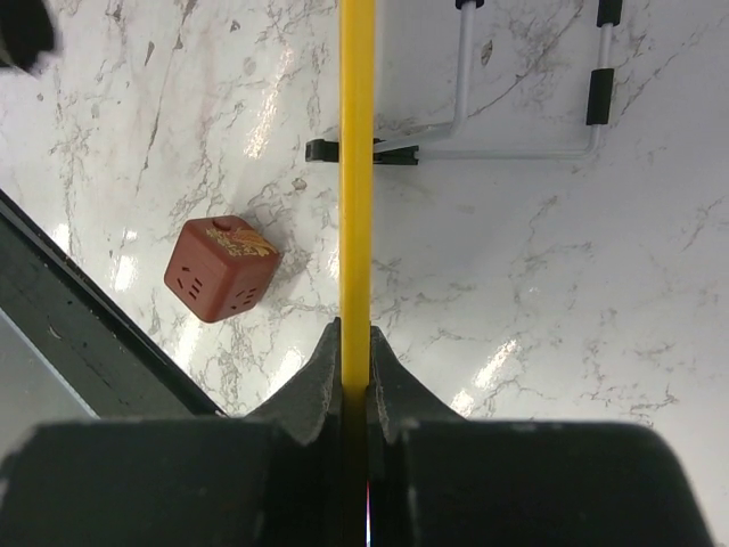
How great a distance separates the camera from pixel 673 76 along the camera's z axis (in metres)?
0.215

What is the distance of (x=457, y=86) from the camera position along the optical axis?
0.261 metres

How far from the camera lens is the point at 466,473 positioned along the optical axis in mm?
32

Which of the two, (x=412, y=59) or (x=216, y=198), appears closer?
(x=412, y=59)

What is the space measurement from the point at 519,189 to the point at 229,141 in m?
0.226

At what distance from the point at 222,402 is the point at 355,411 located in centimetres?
35.7

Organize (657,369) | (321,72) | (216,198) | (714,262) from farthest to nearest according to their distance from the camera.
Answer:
(216,198), (321,72), (657,369), (714,262)

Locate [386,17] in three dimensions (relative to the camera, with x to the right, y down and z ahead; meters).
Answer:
(0.015, -0.160, 0.275)

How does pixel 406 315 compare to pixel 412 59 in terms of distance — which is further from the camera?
pixel 406 315

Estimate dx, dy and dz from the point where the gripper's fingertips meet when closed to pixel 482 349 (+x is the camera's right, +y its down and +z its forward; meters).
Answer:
(0.079, 0.027, 0.138)

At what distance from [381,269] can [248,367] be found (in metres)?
0.162

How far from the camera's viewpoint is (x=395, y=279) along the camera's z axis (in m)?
0.306

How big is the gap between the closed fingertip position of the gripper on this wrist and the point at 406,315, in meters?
0.162

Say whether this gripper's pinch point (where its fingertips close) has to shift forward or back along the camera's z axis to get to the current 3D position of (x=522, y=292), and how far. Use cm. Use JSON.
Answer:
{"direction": "forward", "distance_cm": 11.9}

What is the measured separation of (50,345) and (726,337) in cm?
64.7

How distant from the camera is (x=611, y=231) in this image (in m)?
0.240

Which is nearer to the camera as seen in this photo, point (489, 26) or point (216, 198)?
point (489, 26)

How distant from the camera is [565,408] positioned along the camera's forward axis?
26.9cm

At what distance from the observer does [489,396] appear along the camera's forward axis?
0.290 meters

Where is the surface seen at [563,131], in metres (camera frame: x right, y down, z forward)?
(0.110, -0.078, 0.242)

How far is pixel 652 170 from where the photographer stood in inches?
8.90

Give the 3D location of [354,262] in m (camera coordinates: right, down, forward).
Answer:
(-0.001, -0.002, 0.089)

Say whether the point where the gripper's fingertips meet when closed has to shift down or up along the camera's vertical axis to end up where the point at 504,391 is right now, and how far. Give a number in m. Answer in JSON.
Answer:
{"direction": "down", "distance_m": 0.054}

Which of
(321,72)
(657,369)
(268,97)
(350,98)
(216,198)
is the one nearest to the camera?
(350,98)

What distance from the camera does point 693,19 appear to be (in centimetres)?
20.8

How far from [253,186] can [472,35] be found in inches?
7.45

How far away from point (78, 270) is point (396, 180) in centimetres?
39.5
